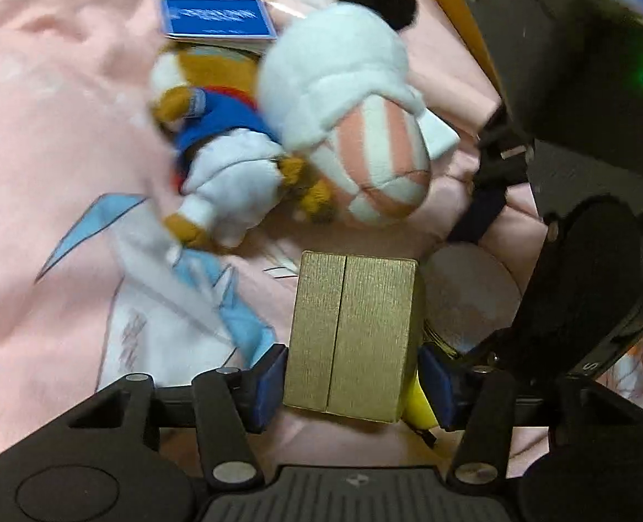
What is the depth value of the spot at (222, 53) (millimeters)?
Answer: Approx. 178 millimeters.
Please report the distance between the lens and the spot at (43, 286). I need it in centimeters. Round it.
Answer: Approx. 10 centimeters.
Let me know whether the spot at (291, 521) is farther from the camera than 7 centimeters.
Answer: Nope.
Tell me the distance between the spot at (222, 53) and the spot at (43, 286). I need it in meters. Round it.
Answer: Approx. 0.13 meters.
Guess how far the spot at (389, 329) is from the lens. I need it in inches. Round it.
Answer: Approx. 5 inches.
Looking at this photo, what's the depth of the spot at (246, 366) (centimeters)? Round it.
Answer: Approx. 16 centimeters.
